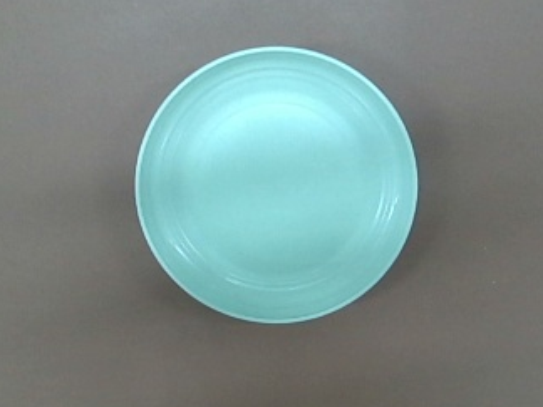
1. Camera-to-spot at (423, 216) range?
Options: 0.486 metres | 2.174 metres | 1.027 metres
0.486 metres
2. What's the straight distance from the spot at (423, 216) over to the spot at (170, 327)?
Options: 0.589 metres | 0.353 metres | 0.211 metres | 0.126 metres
0.211 metres
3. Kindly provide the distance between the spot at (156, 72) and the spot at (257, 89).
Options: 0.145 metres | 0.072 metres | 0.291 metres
0.072 metres
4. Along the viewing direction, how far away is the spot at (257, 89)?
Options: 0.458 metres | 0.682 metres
0.458 metres
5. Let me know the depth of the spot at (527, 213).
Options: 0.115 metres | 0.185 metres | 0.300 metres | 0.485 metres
0.485 metres
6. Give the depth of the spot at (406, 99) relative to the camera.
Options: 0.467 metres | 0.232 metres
0.467 metres
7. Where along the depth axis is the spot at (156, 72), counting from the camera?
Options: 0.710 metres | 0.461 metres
0.461 metres
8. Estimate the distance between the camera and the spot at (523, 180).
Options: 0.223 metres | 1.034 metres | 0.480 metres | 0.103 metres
0.480 metres
